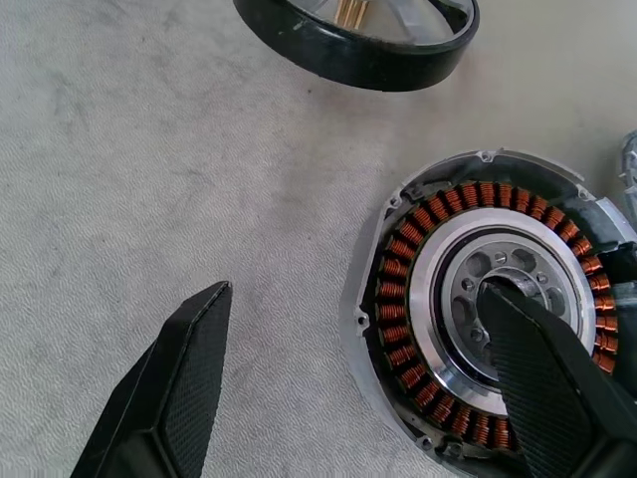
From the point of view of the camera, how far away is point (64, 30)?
0.496 ft

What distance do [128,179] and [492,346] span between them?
123 millimetres

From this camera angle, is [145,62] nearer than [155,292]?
No

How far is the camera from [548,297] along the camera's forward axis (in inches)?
4.99

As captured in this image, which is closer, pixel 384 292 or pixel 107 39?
pixel 384 292

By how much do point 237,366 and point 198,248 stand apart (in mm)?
40

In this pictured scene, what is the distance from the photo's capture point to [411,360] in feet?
0.369

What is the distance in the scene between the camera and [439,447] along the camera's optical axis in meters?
0.107

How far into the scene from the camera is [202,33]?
0.163m

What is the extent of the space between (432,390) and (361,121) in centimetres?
10.4

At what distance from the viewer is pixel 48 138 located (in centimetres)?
13.5

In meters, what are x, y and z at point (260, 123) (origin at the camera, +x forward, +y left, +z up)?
(0.152, 0.020, 0.044)

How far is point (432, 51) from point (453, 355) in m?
0.097

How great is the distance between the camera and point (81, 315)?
11.7cm

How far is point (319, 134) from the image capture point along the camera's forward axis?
15.4cm

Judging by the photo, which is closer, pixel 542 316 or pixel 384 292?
pixel 542 316

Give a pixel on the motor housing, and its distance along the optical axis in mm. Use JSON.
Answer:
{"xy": [460, 311], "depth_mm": 119}

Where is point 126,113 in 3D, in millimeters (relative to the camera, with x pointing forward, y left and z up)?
(144, 68, 46)
